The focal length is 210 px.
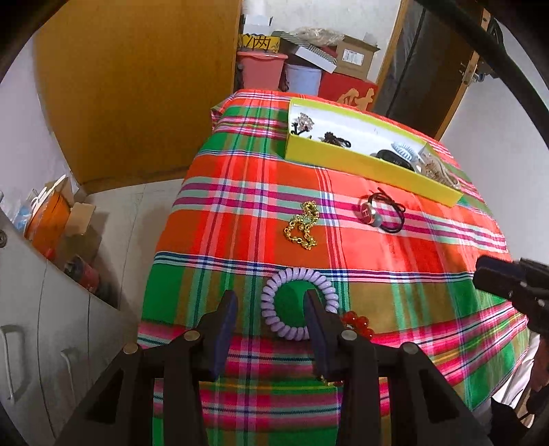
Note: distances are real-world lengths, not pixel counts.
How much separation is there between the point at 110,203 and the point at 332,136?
98.1cm

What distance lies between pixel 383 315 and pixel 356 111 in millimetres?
429

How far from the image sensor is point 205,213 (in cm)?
17.1

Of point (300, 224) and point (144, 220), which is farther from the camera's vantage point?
point (144, 220)

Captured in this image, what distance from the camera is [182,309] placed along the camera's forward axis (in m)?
0.125

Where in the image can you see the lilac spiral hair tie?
(295, 310)

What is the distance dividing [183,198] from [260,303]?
4.58 inches

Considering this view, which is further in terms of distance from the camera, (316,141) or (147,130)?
(147,130)

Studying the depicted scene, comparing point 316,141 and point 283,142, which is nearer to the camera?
point 316,141

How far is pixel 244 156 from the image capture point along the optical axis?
221 mm

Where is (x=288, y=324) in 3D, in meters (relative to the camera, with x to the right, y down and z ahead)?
(0.011, 0.056, 0.130)

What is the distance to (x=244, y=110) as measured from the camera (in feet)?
0.983

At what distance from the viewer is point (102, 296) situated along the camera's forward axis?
445 mm

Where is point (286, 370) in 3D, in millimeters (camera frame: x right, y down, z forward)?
(9, 82, 113)

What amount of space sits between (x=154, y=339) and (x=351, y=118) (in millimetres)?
393

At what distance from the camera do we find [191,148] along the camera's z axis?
0.753 meters

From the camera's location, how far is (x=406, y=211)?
0.692ft

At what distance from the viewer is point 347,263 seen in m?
0.162
